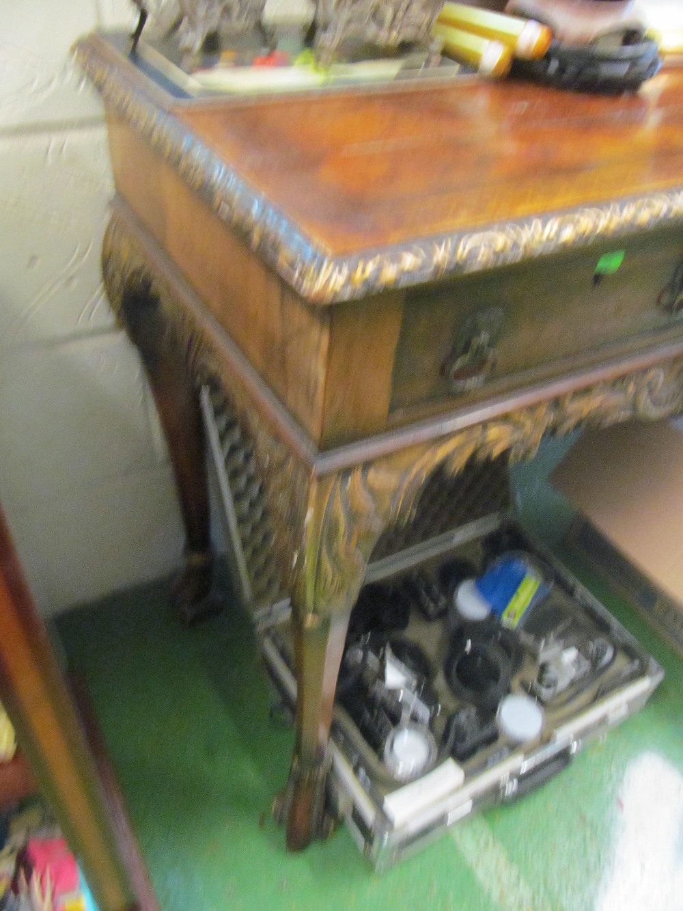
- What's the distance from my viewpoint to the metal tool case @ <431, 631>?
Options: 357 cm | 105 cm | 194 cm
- 105 cm
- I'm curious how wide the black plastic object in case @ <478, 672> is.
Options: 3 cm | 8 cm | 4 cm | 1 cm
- 8 cm
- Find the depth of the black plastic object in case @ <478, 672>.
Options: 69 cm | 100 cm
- 100 cm
